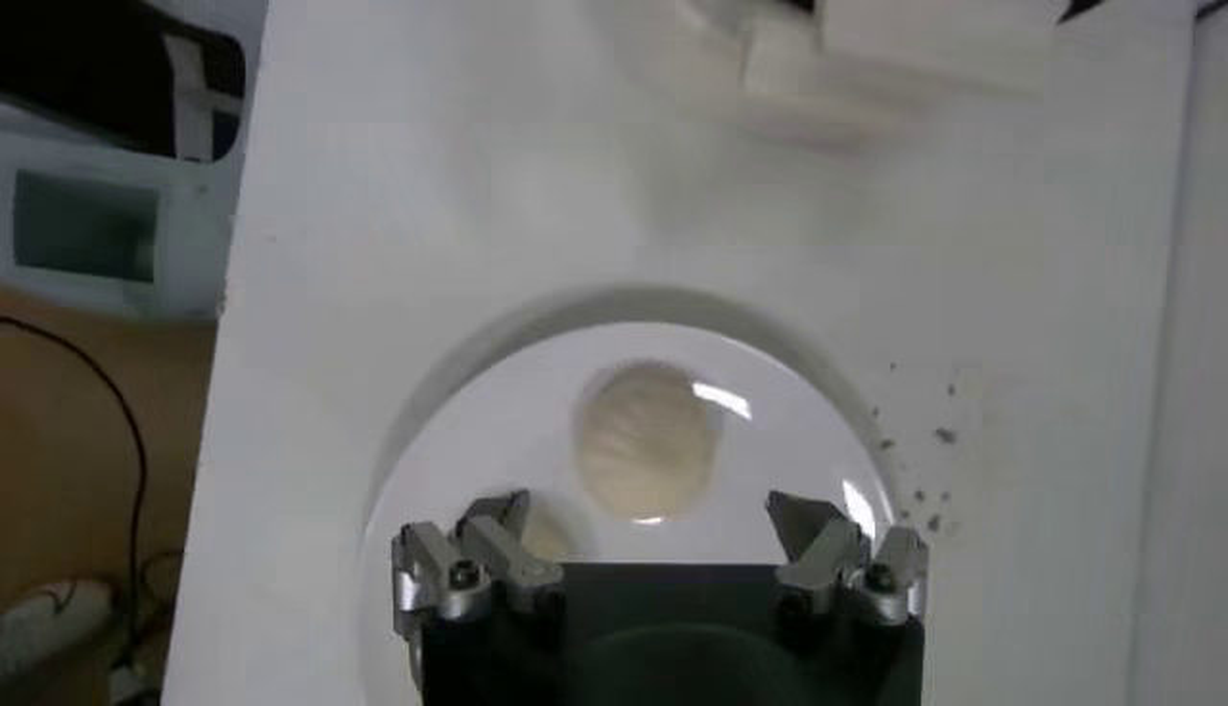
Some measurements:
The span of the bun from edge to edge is 8 centimeters.
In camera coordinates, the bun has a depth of 34 centimeters.
